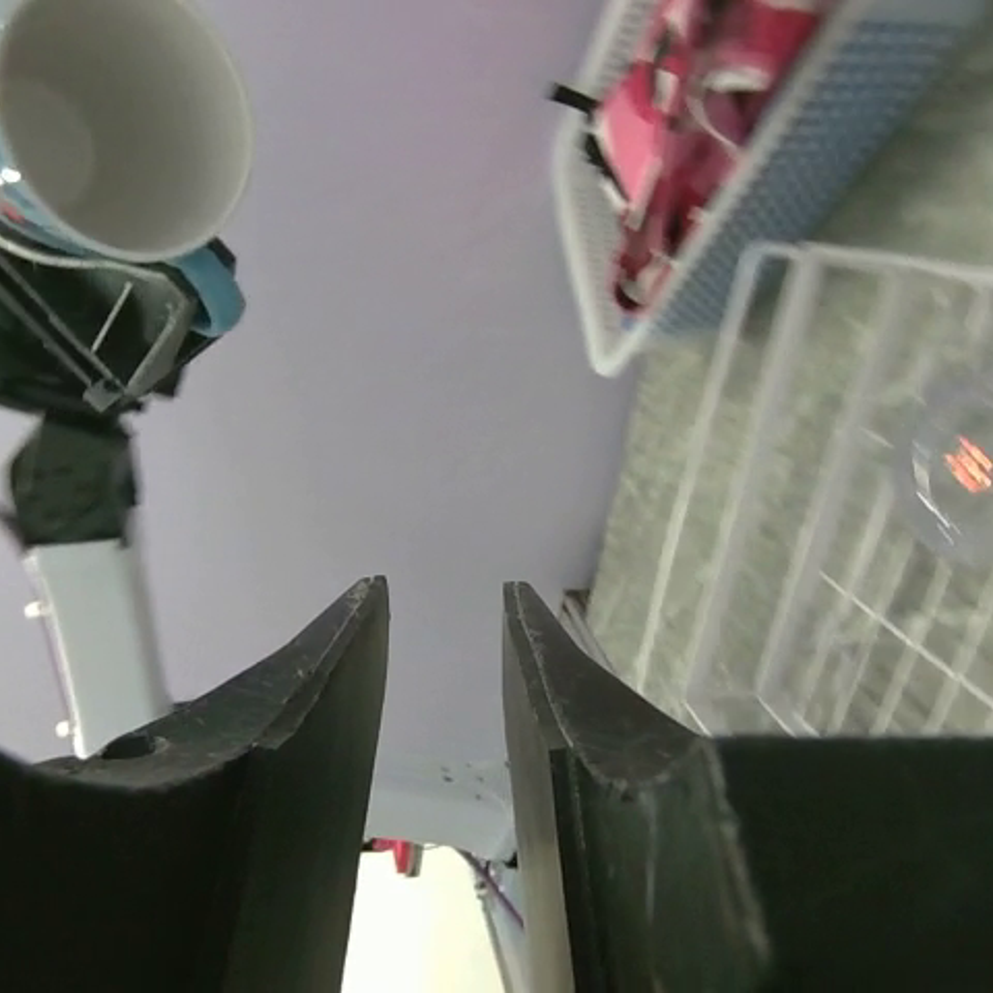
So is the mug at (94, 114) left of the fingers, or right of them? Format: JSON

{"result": "left"}

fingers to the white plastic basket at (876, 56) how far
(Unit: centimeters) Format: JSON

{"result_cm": 40.8}

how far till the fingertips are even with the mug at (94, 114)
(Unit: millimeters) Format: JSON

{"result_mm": 167}

